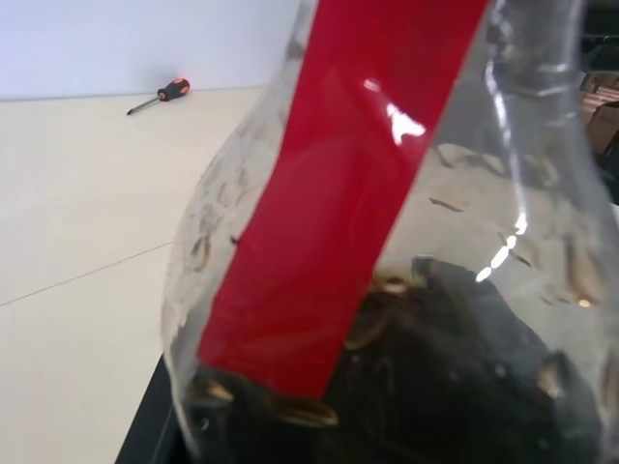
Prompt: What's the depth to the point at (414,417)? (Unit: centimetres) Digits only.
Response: 7.2

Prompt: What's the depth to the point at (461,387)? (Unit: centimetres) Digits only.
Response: 7.9

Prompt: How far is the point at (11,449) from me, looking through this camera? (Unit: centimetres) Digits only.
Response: 17.8

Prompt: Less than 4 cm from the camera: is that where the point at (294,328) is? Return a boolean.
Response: False

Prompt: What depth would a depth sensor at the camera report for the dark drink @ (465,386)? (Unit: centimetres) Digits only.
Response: 7.9

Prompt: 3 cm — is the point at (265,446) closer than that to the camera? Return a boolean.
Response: False

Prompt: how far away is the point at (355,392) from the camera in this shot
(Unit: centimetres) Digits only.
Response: 7.3

